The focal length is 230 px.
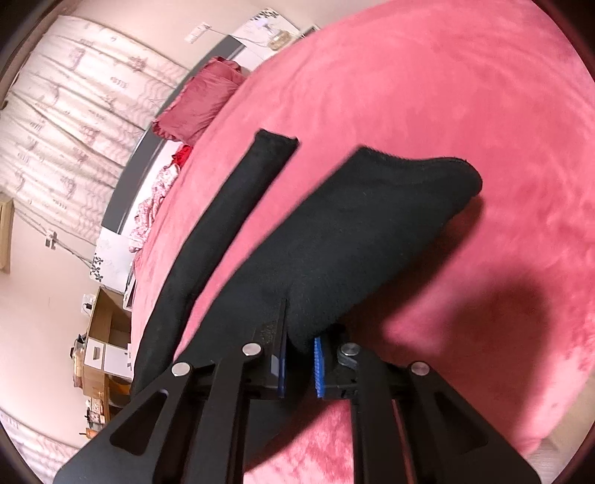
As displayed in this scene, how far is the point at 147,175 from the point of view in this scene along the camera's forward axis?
1.407 meters

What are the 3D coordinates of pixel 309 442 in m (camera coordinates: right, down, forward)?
(0.008, 0.145, 0.126)

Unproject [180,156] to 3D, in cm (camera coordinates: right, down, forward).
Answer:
(-77.7, -61.5, 128.8)

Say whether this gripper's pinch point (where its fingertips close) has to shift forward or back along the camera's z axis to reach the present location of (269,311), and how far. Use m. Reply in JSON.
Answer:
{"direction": "forward", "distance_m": 0.057}

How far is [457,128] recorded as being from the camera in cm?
14.2

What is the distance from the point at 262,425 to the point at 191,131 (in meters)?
1.703

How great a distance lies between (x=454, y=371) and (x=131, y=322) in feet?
8.867

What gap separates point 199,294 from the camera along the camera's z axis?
1.018 ft

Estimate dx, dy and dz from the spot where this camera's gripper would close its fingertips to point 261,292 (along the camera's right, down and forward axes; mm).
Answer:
(-34, 2, 73)

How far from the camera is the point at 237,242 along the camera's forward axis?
0.295 m

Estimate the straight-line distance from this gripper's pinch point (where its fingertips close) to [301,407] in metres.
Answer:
0.084

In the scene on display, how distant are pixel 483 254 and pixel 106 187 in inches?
81.46

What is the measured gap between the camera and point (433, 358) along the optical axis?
0.105 m

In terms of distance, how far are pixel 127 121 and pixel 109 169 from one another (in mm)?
399

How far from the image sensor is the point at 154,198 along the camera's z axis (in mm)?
1321

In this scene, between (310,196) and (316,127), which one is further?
(316,127)

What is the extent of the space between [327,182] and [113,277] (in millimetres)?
2186

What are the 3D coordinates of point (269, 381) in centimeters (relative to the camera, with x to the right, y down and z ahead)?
(-0.9, 4.2, 6.4)

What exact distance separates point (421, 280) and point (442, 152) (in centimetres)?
10.8

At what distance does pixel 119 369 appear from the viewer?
1122 mm

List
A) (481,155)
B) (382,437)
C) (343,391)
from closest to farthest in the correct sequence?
(382,437) → (343,391) → (481,155)

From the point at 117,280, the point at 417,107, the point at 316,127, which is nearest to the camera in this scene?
the point at 417,107

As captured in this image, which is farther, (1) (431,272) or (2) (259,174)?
(2) (259,174)

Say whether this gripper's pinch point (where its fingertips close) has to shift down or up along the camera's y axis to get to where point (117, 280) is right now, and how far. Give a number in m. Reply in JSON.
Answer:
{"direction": "down", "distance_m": 0.242}

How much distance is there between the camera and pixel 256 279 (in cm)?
21.4

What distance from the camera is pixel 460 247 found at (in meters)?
0.118

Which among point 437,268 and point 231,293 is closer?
point 437,268
